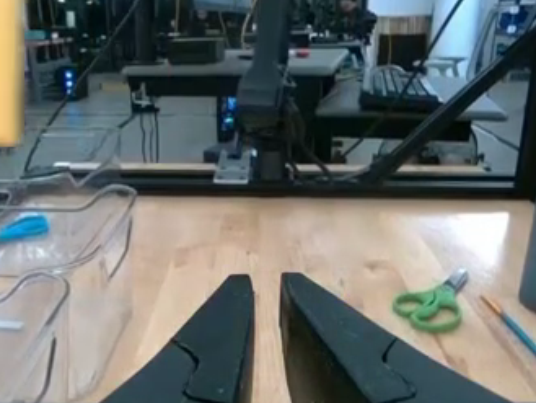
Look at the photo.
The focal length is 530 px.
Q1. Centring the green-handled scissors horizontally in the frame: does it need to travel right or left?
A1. Left.

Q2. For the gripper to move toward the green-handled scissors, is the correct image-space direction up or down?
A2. Down.

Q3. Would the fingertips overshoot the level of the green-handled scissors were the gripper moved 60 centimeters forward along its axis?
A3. Yes.

